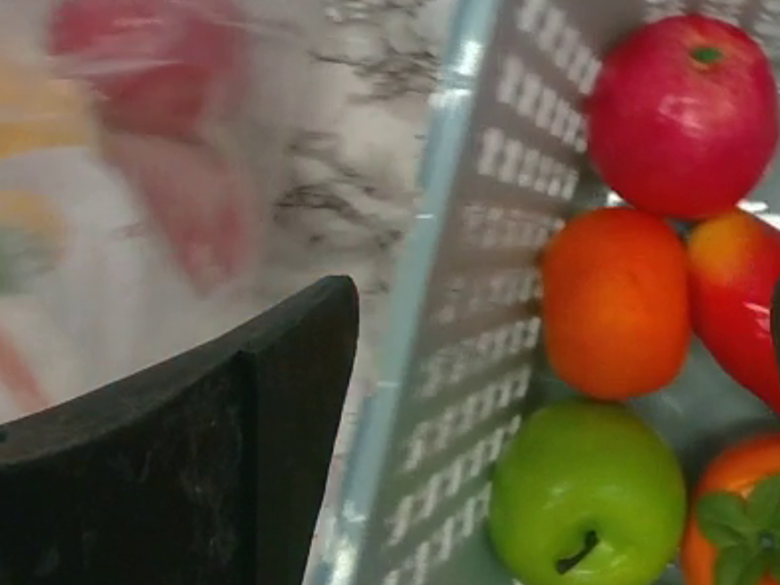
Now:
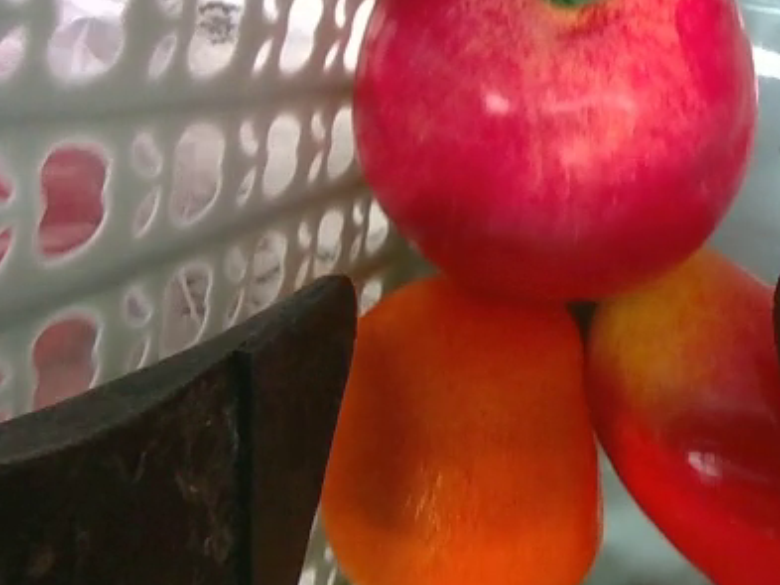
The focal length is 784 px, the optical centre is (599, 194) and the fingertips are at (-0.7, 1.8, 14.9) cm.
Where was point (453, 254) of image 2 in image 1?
[631, 177]
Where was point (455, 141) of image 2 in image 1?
[645, 115]
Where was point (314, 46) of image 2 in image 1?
[579, 75]
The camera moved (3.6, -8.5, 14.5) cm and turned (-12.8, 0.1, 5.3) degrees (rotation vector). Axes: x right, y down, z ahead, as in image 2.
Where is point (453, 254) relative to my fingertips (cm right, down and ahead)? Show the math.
Same point in image 1: (631, 177)
Lens distortion: small
Without the rotation = (631, 177) rotated by (12.8, -0.1, -5.3) degrees = (621, -5)
Disparity in y = -5 - 254 = -259 px
Pixels from centre = -5 - 194 = -199 px
Depth = (focal length × move down - pixels from centre × move ahead) / disparity = (784 × (-8.5) - (-199) × 14.5) / (-259) = (-6664 - (-2885.5)) / (-259) = -3778.5 / (-259) = 14.6 cm
Right of the camera = (x - centre x) × depth / focal length = (453 - 599) × 14.6 / 784 = -2.7 cm
Down from the camera = (y - centre y) × depth / focal length = (254 - 194) × 14.6 / 784 = 1.1 cm
From the fingertips = (right, down, depth) - fingertips = (-2.7, 1.1, 14.6) - (-0.7, 1.8, 14.9) = (-2.0, -0.7, -0.3) cm
Would closing now pinch that exact spot? maybe
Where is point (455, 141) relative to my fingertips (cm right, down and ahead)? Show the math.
Same point in image 1: (645, 115)
Lens distortion: small
Without the rotation = (645, 115) rotated by (12.8, -0.1, -5.3) degrees = (630, -73)
Disparity in y = -73 - 141 = -214 px
Pixels from centre = -73 - 194 = -267 px
Depth = (focal length × move down - pixels from centre × move ahead) / disparity = (784 × (-8.5) - (-267) × 14.5) / (-214) = (-6664 - (-3871.5)) / (-214) = -2792.5 / (-214) = 13.0 cm
Right of the camera = (x - centre x) × depth / focal length = (455 - 599) × 13.0 / 784 = -2.4 cm
Down from the camera = (y - centre y) × depth / focal length = (141 - 194) × 13.0 / 784 = -0.9 cm
From the fingertips = (right, down, depth) - fingertips = (-2.4, -0.9, 13.0) - (-0.7, 1.8, 14.9) = (-1.7, -2.7, -1.9) cm
Would closing now pinch that exact spot? no
